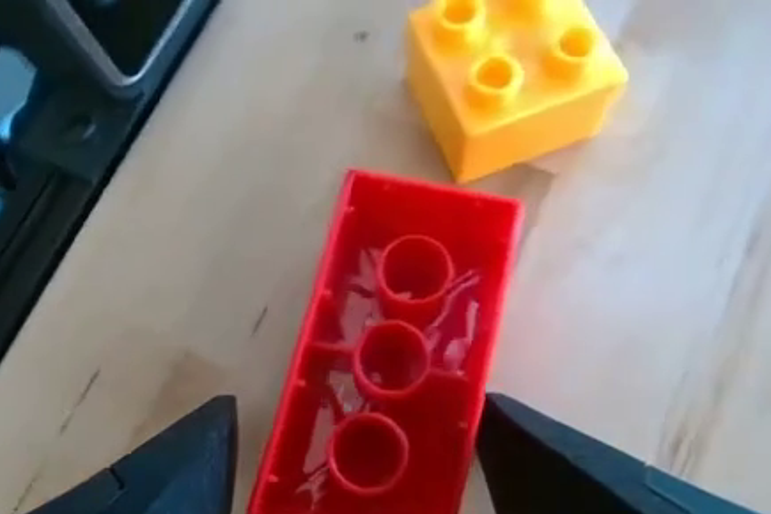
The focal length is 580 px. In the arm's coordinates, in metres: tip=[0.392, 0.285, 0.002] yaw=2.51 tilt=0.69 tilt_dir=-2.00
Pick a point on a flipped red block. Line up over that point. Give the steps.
Flipped red block: at (389, 374)
Where the gripper would land: (369, 419)
Gap right in the picture ≈ 0.004 m
Gap up in the picture ≈ 0.007 m
Picture right, in the arm's axes = (cos(yaw), sin(yaw)) = (cos(2.51), sin(2.51)) = (-0.807, 0.590)
Picture up, in the arm's axes = (-sin(yaw), cos(yaw)) = (-0.590, -0.807)
Move = gap right · picture right + gap up · picture up = 0.004 · (-0.807, 0.590) + 0.007 · (-0.590, -0.807) = (-0.007, -0.003) m
Target = tip + move = (0.392, 0.285) + (-0.007, -0.003) = (0.385, 0.282) m
Distance to move = √((-0.007)² + (-0.003)²) = 0.008 m
Already lined up (within 0.02 m)? 0.008 < 0.02, so yes
